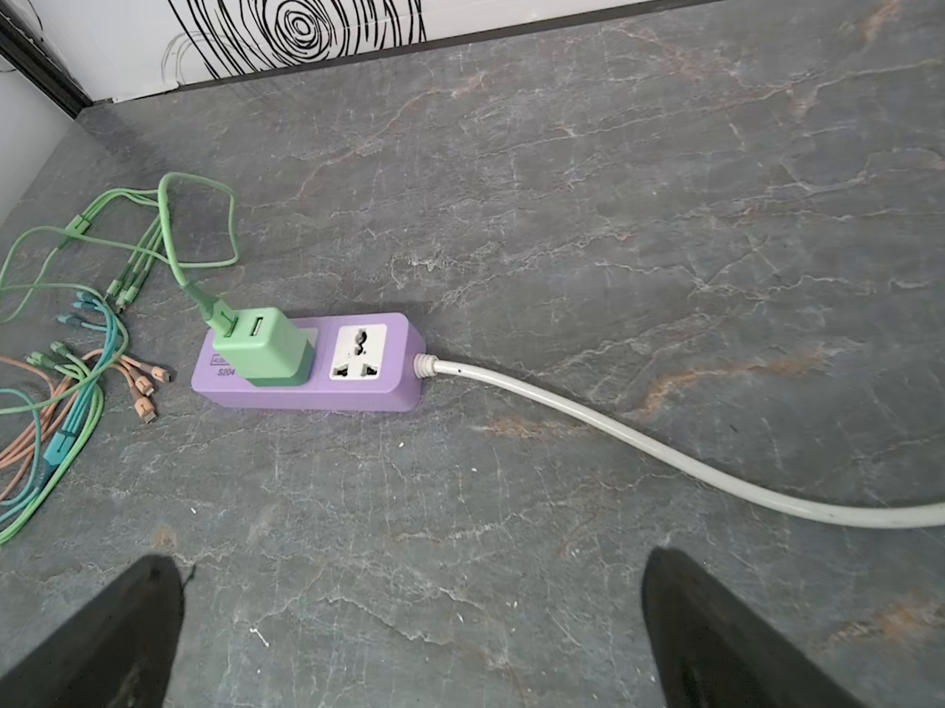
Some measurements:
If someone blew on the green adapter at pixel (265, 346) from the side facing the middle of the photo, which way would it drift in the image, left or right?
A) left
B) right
A)

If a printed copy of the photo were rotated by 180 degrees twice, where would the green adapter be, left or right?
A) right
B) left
B)

